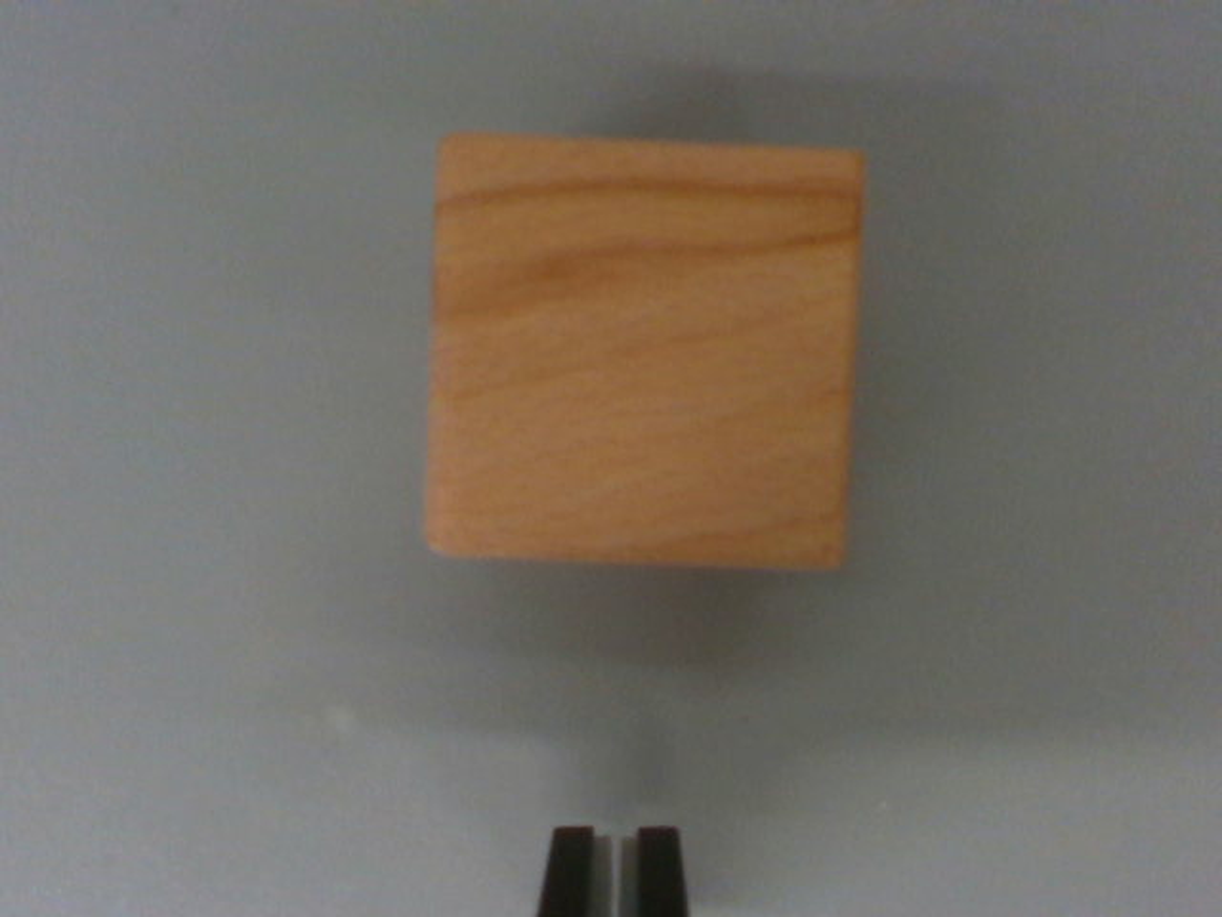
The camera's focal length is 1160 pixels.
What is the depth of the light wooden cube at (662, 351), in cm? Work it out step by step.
Physical span ≈ 4.4 cm
Opposite edges: (433, 344), (854, 358)
Apparent span = √((854 − 433)² + (358 − 344)²) = 421 px
Depth = focal length × physical span / apparent span = 1160 × 4.4 / 421 = 12.1 cm
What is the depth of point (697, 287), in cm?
12.0
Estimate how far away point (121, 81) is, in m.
0.159
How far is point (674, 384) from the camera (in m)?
0.120
